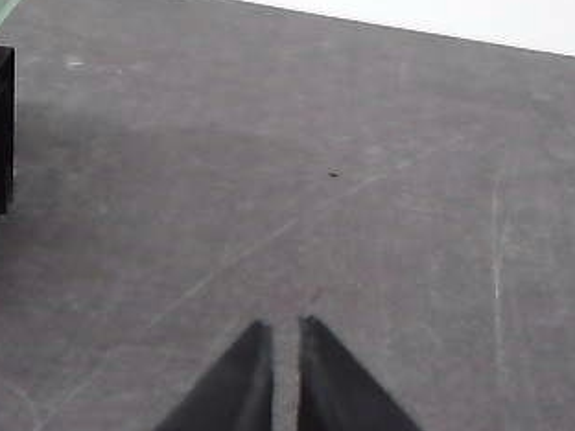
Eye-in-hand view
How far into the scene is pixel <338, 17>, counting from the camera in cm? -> 71.9
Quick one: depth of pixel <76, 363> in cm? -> 31.4
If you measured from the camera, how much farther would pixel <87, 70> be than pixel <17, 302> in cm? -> 19.8
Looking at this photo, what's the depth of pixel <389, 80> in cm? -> 61.1
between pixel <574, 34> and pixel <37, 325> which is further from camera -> pixel <574, 34>
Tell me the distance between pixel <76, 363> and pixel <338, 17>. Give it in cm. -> 48.1
